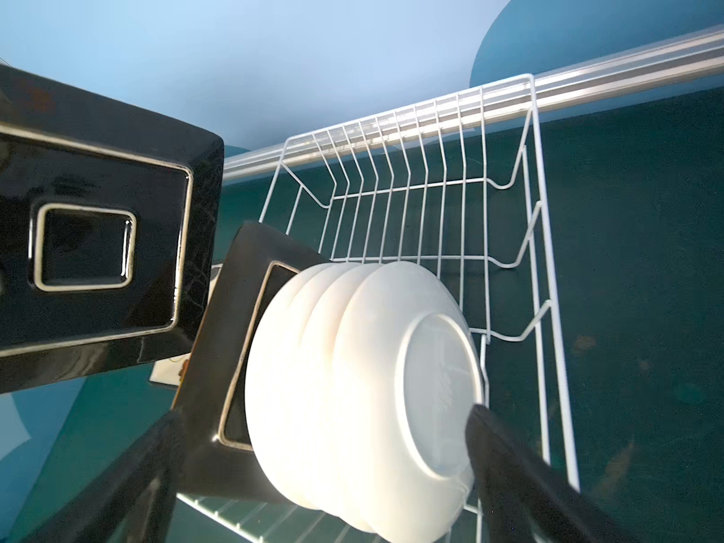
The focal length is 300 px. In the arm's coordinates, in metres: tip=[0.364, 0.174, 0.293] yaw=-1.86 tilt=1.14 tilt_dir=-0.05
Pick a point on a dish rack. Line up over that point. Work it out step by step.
Dish rack: at (335, 208)
Where the gripper would land: (426, 459)
Error right in the picture ≈ -0.104 m
Error up in the picture ≈ 0.347 m
Picture right, in the arm's axes = (cos(yaw), sin(yaw)) = (cos(-1.86), sin(-1.86)) = (-0.285, -0.958)
Picture up, in the arm's axes = (-sin(yaw), cos(yaw)) = (0.958, -0.285)
Move = error right × picture right + error up × picture up = -0.104 × (-0.285, -0.958) + 0.347 × (0.958, -0.285) = (0.362, 0.001) m
New position = tip + move = (0.364, 0.174) + (0.362, 0.001) = (0.726, 0.175) m
Length of the move = √(0.362² + 0.001²) = 0.362 m
Already lined up (within 0.02 m)? 0.362 ≥ 0.02, so no
